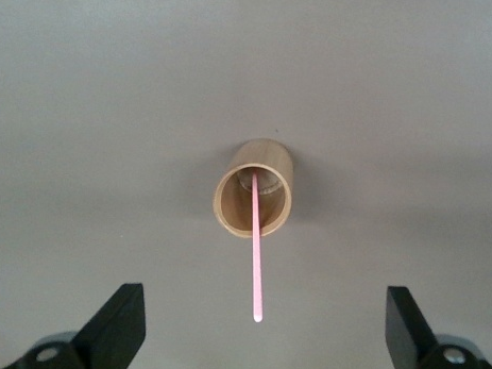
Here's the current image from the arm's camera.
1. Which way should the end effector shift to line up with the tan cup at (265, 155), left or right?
Left.
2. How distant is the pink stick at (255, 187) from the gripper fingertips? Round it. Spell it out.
Thirty-one centimetres.
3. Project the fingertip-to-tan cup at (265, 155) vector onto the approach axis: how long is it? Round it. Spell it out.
Twenty-nine centimetres.
